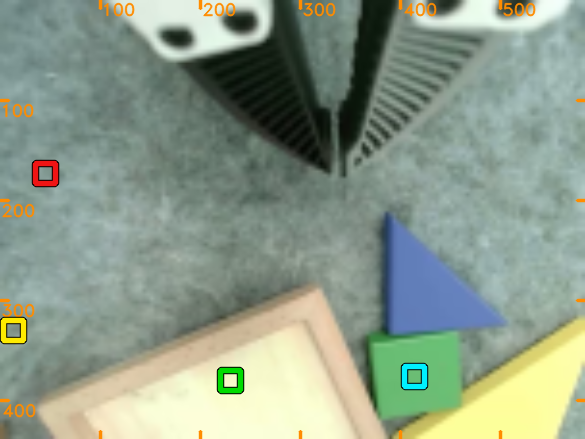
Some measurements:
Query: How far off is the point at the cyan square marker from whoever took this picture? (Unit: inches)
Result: 6.1in
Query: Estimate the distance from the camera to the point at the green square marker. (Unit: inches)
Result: 6.2in
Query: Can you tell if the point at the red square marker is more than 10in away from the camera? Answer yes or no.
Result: no
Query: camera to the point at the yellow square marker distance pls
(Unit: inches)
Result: 5.8in
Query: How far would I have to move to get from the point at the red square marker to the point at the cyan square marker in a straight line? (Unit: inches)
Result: 5.8in
